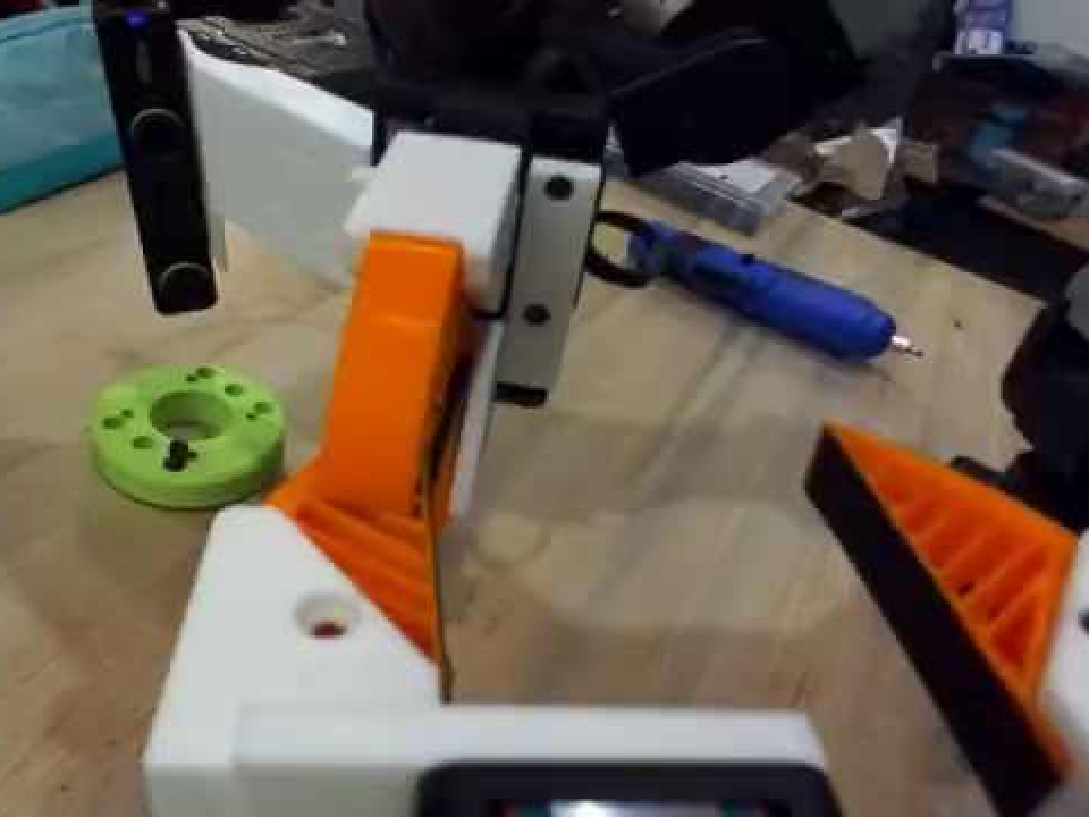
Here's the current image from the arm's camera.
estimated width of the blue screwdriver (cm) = 4
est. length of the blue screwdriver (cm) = 24
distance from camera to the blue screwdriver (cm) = 60
